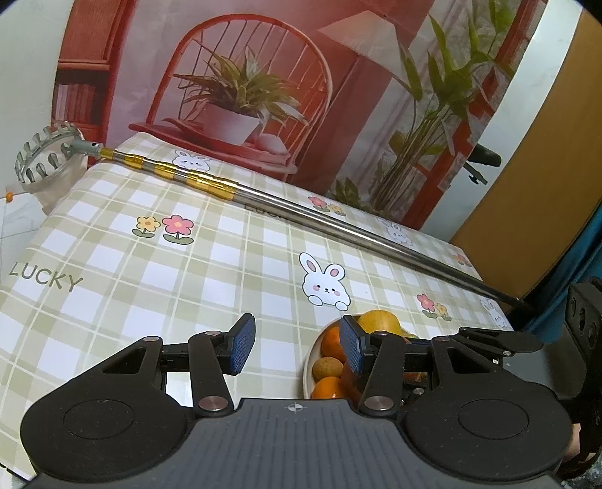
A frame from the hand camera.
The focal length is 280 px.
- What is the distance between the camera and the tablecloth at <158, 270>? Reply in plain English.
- The tablecloth at <158, 270> lies at roughly 27.3 centimeters from the camera.
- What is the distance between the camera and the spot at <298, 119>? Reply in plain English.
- The spot at <298, 119> lies at roughly 65.2 centimeters from the camera.
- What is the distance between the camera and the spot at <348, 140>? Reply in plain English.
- The spot at <348, 140> lies at roughly 70.8 centimeters from the camera.
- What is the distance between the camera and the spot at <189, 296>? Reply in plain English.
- The spot at <189, 296> lies at roughly 26.9 centimeters from the camera.
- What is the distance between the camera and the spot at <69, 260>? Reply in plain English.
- The spot at <69, 260> lies at roughly 22.4 centimeters from the camera.
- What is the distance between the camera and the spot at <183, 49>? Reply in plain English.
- The spot at <183, 49> lies at roughly 47.5 centimeters from the camera.
